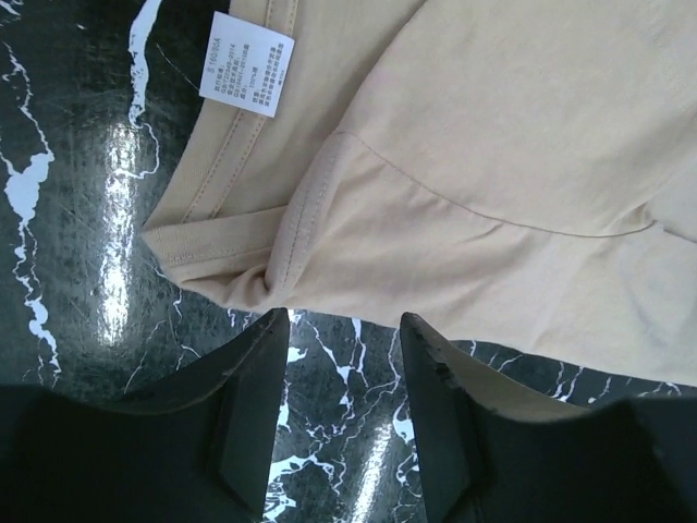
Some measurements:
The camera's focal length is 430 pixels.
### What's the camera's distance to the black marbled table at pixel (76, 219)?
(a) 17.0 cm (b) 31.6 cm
a

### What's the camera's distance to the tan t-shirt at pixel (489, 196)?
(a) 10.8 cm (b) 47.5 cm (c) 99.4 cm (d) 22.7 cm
d

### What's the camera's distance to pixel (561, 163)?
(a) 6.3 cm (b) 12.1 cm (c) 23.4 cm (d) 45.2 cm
c

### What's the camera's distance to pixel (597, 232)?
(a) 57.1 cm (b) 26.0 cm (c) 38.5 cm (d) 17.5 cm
b

